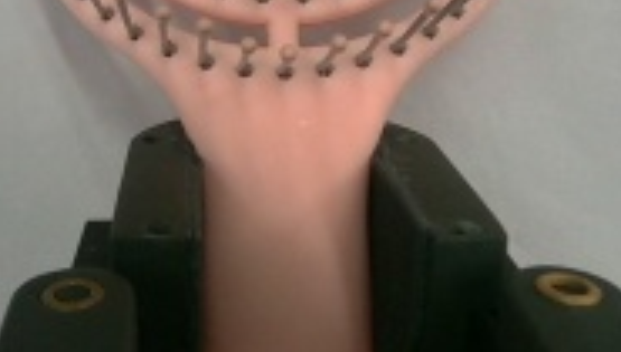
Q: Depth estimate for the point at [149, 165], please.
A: 89 millimetres
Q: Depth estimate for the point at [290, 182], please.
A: 90 millimetres
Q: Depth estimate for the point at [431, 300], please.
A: 78 millimetres
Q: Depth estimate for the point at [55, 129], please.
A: 113 millimetres
